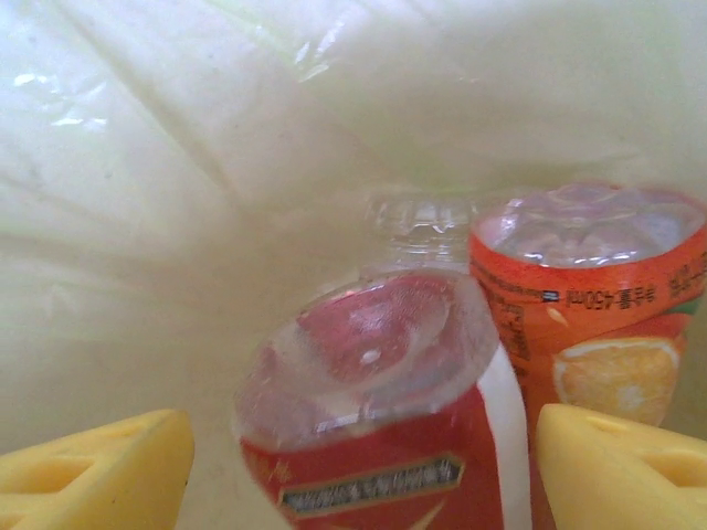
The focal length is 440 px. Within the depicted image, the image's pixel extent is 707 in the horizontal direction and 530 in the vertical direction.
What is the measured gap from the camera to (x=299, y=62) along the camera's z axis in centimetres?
11.4

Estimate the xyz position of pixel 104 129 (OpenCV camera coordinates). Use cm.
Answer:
(-6.5, -3.6, 11.2)

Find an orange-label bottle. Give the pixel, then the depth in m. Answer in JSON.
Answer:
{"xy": [587, 320], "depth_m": 0.107}

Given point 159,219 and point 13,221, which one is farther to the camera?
point 159,219

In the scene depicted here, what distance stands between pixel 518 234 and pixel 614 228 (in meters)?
0.023

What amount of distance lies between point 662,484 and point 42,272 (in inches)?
5.62

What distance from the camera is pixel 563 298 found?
0.107m

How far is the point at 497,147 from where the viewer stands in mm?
136

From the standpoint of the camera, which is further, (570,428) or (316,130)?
(316,130)

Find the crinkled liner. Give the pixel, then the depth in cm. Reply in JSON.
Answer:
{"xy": [220, 166], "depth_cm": 14.2}

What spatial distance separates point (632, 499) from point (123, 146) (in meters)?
0.135

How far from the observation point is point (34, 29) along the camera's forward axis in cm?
8.8

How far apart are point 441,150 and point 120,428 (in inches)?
4.68

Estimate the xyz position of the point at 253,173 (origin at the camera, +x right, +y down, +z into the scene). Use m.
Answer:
(-0.034, -0.033, 0.151)

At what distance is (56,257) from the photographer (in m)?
0.120

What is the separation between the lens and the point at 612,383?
0.110 m

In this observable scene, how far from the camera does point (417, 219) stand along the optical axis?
0.168 metres

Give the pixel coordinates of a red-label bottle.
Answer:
[376, 419]

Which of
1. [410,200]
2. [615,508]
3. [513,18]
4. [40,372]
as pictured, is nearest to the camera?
[615,508]

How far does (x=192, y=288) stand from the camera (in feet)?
0.554
